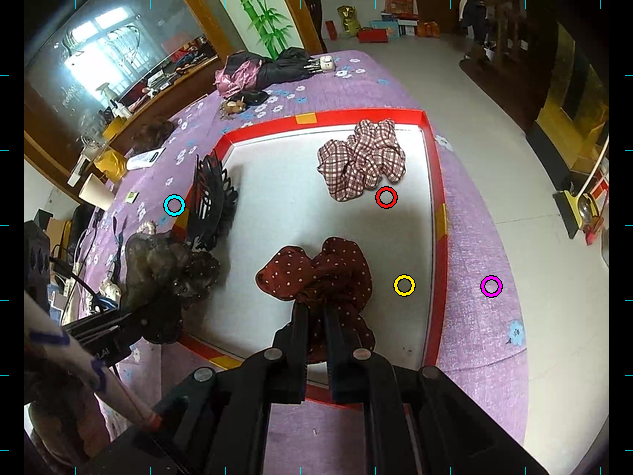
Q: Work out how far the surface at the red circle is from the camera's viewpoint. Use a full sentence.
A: The depth of the surface at the red circle is 7.1 in.
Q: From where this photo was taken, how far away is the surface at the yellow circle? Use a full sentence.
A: From the lens, the surface at the yellow circle is about 6.0 in away.
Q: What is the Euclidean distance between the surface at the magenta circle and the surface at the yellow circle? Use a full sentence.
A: In the real scene, the surface at the magenta circle and the surface at the yellow circle are separated by 3.0 in, point to point.
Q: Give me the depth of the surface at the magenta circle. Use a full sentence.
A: The distance from the camera to the surface at the magenta circle is 5.3 in.
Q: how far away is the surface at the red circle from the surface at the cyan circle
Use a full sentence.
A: The surface at the cyan circle and the surface at the red circle sit about 11.7 in from each other.
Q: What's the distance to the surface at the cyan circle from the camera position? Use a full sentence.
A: The estimated depth of the surface at the cyan circle from the camera is 11.4 in.
